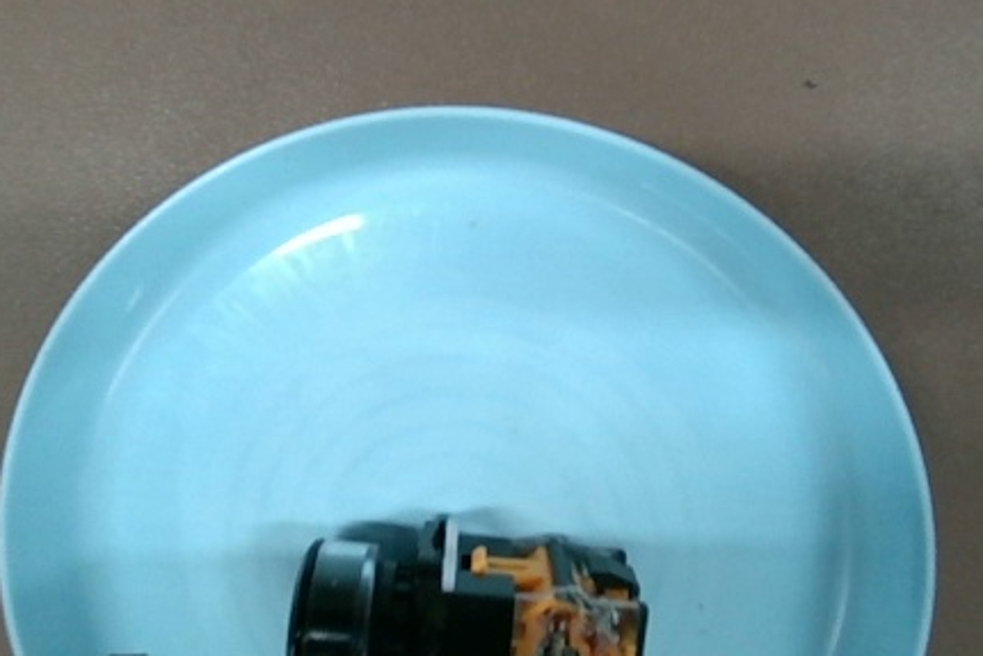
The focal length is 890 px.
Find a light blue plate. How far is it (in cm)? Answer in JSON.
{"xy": [504, 318], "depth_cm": 18.0}
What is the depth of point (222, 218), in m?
0.17
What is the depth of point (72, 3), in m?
0.18
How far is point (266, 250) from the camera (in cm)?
17.9
